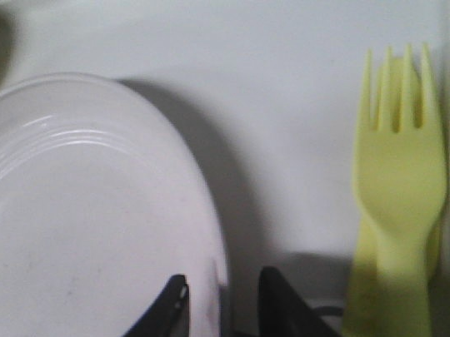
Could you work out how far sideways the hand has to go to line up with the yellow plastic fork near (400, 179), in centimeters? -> right: 5
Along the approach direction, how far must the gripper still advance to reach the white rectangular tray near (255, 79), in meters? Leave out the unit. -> 0.06
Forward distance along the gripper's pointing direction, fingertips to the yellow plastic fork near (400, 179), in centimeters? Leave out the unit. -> 1
